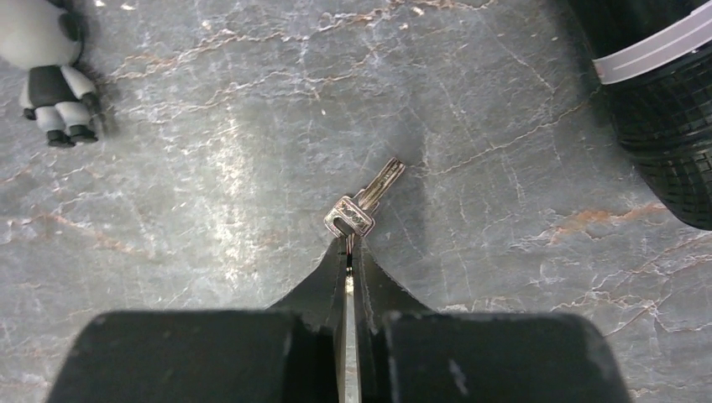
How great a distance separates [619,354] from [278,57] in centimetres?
20.1

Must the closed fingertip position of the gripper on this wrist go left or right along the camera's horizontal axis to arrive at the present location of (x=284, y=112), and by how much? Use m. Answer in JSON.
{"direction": "left", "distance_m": 0.027}

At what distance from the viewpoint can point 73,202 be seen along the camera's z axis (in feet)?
0.514

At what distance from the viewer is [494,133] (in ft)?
0.470

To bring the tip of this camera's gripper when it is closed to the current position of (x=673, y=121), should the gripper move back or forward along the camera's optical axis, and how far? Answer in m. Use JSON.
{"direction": "back", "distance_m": 0.043}

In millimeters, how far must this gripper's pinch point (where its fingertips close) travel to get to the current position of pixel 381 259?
18

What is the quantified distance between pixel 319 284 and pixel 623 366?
16.6 centimetres

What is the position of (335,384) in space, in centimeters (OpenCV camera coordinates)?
(-0.3, 3.2, 6.3)

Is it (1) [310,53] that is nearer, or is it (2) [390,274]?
(1) [310,53]

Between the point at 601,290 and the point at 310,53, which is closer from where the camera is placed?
the point at 310,53

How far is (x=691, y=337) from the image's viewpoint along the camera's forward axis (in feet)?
0.541

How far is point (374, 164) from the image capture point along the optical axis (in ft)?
0.486

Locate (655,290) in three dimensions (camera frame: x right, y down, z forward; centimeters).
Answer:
(13.4, 3.9, 15.9)

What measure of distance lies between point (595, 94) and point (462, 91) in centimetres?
5.1

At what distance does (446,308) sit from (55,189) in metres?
0.180

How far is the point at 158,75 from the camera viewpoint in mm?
141

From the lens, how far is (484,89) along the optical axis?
0.139m

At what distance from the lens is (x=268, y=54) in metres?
0.138

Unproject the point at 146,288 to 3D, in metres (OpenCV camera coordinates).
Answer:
(-0.096, 0.040, 0.167)

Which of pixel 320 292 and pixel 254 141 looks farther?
pixel 254 141

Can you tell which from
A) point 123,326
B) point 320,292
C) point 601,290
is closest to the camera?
point 123,326

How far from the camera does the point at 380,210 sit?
0.153 metres

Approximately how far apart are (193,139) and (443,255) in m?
0.116

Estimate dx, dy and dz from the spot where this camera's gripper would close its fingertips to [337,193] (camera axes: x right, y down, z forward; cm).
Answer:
(-0.6, -2.1, 0.2)

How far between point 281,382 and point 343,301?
0.050m

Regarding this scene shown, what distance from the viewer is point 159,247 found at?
0.161 m

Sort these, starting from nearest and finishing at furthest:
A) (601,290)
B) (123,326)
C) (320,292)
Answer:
(123,326)
(320,292)
(601,290)
